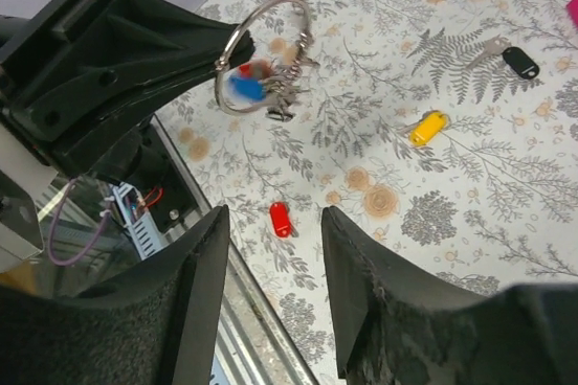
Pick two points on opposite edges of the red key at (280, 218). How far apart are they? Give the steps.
True span ≈ 4.8 cm
Edge pixels: (275, 202), (286, 237)
Span in the image = √((286 − 275)² + (237 − 202)²) = 37 px
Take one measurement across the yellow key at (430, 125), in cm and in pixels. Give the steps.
True span ≈ 4.9 cm
Edge pixels: (413, 144), (442, 114)
Span in the image = √((442 − 413)² + (144 − 114)²) = 42 px
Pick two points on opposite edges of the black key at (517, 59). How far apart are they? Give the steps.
True span ≈ 4.5 cm
Edge pixels: (507, 49), (534, 76)
Span in the image = √((534 − 507)² + (76 − 49)²) = 38 px
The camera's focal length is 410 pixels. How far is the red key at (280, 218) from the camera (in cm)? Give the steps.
Distance from the camera = focal length × true span ÷ span in the image = 410 × 4.8 ÷ 37 = 53.2 cm
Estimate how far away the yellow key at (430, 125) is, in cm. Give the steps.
Distance from the camera = focal length × true span ÷ span in the image = 410 × 4.9 ÷ 42 = 47.8 cm
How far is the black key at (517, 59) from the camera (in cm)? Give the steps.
Distance from the camera = focal length × true span ÷ span in the image = 410 × 4.5 ÷ 38 = 48.6 cm
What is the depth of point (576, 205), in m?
0.399
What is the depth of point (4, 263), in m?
0.195
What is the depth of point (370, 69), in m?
0.552
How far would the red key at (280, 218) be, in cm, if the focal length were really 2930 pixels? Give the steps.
Distance from the camera = focal length × true span ÷ span in the image = 2930 × 4.8 ÷ 37 = 380.1 cm
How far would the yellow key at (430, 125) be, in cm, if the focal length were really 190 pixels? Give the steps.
Distance from the camera = focal length × true span ÷ span in the image = 190 × 4.9 ÷ 42 = 22.2 cm
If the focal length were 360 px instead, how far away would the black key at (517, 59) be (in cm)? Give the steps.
Distance from the camera = focal length × true span ÷ span in the image = 360 × 4.5 ÷ 38 = 42.6 cm
